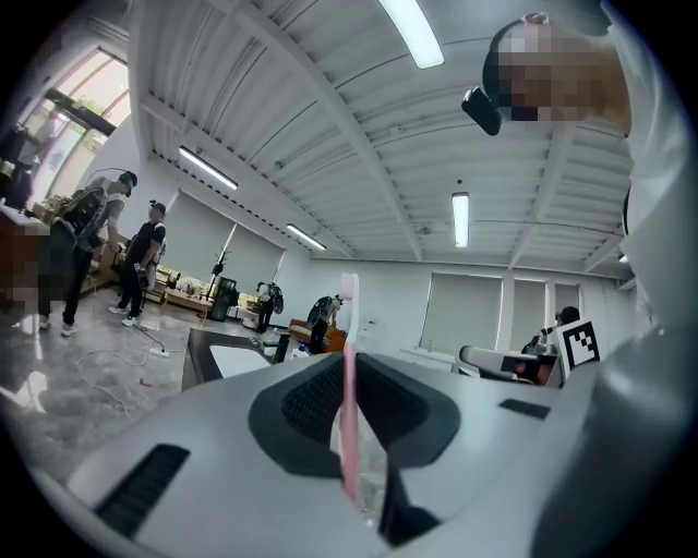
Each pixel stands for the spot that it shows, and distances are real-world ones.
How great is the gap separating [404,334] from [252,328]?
3750 millimetres

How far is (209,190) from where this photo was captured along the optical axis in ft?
9.967

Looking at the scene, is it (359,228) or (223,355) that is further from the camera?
(359,228)

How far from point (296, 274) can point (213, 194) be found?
134.23 inches

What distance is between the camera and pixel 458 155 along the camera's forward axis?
4.219 feet

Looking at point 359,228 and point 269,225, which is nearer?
point 359,228

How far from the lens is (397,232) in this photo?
10.421 ft

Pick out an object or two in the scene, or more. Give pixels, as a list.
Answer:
- pink toothbrush (349, 381)

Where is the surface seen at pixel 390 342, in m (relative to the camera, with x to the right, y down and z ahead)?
(0.970, 1.559, 3.522)

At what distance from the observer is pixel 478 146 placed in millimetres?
1094

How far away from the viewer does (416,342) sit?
3.293 metres

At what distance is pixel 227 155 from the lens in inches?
73.50

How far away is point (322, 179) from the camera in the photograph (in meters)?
2.277

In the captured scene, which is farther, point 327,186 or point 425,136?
point 327,186

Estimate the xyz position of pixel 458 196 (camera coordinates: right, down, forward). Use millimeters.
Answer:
(1175, -834, 1463)

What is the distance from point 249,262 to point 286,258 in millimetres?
1179

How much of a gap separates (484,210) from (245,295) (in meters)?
5.719

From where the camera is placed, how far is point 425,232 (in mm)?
2265
